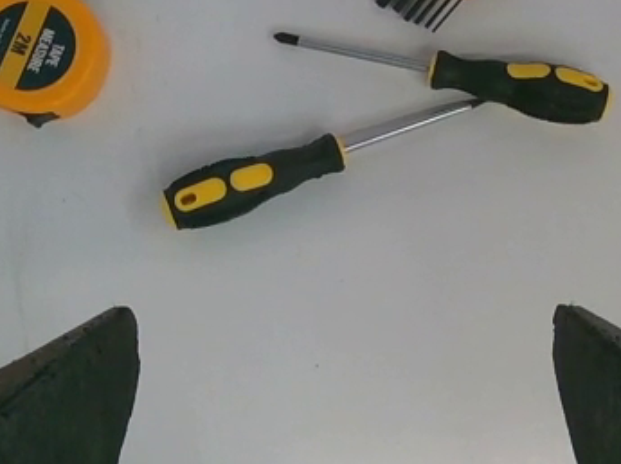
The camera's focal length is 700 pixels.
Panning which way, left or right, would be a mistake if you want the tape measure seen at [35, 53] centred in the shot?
Right
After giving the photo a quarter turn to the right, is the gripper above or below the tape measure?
Below
